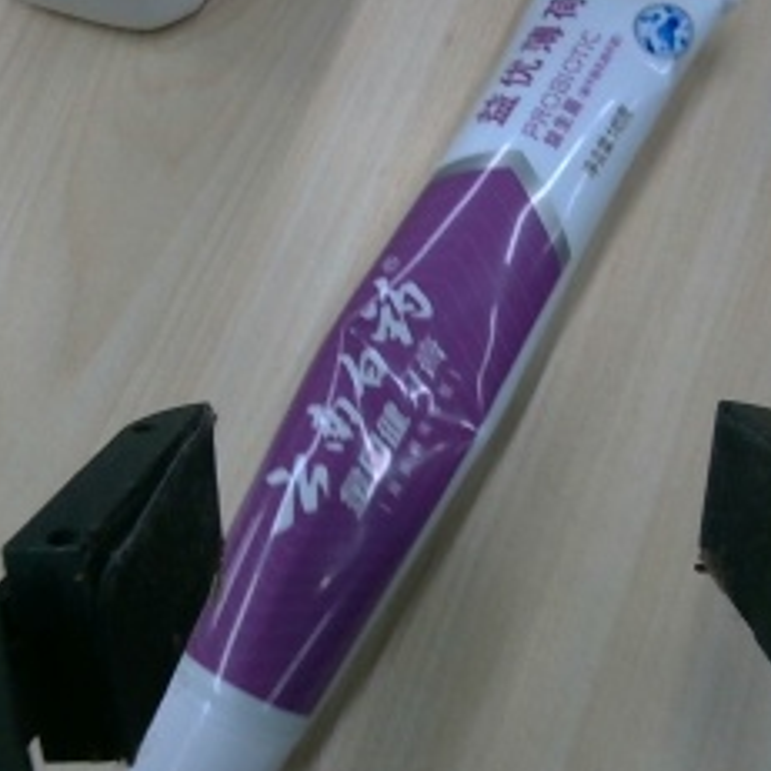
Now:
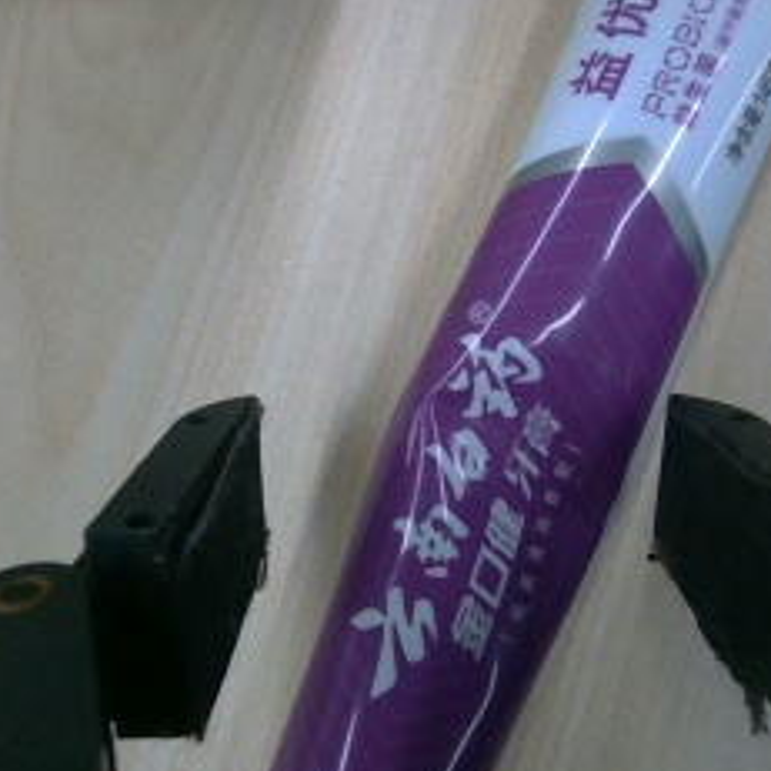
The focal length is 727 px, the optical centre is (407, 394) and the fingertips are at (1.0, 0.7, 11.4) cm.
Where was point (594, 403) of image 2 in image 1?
[474, 343]
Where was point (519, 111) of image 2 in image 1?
[451, 144]
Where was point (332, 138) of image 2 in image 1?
[313, 155]
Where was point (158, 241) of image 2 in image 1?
[173, 223]
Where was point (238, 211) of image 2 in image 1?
[236, 205]
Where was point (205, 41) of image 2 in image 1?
[231, 83]
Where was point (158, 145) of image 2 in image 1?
[185, 153]
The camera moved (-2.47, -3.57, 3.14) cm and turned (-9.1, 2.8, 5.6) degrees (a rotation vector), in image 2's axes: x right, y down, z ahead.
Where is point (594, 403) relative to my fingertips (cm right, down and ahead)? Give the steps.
Match in image 1: (474, 343)
Lens distortion: small
Without the rotation = (474, 343) rotated by (9.1, -2.8, -5.6) degrees = (428, 220)
Shift in y = 220 − 403 = -183 px
Pixels from centre = 220 − 394 = -174 px
Depth = (focal length × move down − pixels from centre × move ahead) / shift = (727 × (-3.57) − (-174) × 3.14) / (-183) = (-2595.39 − (-546.36)) / (-183) = -2049.03 / (-183) = 11.2 cm
Right of the camera = (x − centre x) × depth / focal length = (594 − 407) × 11.2 / 727 = 2.9 cm
Down from the camera = (y − centre y) × depth / focal length = (403 − 394) × 11.2 / 727 = 0.1 cm
From the fingertips = (right, down, depth) − fingertips = (2.9, 0.1, 11.2) − (1.0, 0.7, 11.4) = (1.9, -0.6, -0.2) cm
Would closing now pinch that exact spot? yes
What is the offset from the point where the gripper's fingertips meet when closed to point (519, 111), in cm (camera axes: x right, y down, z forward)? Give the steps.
Match in image 1: (451, 144)
Lens distortion: small
Without the rotation = (451, 144) rotated by (9.1, -2.8, -5.6) degrees = (385, 5)
Shift in x = 385 − 519 = -134 px
Pixels from centre = 385 − 407 = -22 px
Depth = (focal length × move right − pixels from centre × move ahead) / shift = (727 × (-2.47) − (-22) × 3.14) / (-134) = (-1795.69 − (-69.08)) / (-134) = -1726.61 / (-134) = 12.9 cm
Right of the camera = (x − centre x) × depth / focal length = (519 − 407) × 12.9 / 727 = 2.0 cm
Down from the camera = (y − centre y) × depth / focal length = (111 − 394) × 12.9 / 727 = -5.0 cm
From the fingertips = (right, down, depth) − fingertips = (2.0, -5.0, 12.9) − (1.0, 0.7, 11.4) = (1.0, -5.7, 1.5) cm
Would closing now pinch that exact spot? no
